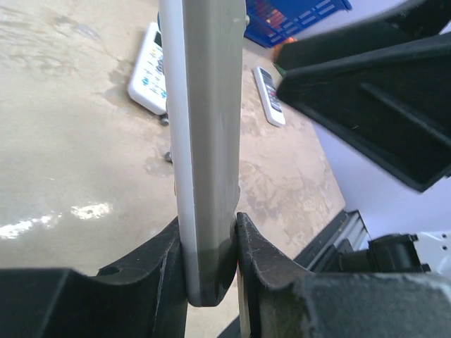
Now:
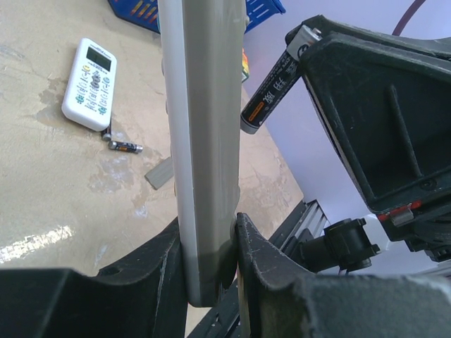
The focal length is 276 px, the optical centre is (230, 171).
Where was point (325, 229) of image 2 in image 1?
[369, 242]
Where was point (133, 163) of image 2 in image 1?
hidden
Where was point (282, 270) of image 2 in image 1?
on the gripper
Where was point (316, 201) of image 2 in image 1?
[357, 212]
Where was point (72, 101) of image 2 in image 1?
[138, 83]
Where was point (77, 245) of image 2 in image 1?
[130, 224]
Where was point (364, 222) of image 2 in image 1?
[416, 239]
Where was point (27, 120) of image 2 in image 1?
[96, 97]
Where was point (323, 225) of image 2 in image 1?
[363, 238]
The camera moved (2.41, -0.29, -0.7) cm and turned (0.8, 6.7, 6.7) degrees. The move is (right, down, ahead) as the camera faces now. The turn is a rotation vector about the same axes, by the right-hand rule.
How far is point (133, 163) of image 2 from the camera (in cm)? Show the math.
In image 1: hidden, so can't triangulate
Depth ≈ 33.9 cm
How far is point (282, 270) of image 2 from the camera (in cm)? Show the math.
In image 1: it moves with the camera, so can't triangulate
Depth ≈ 7.4 cm
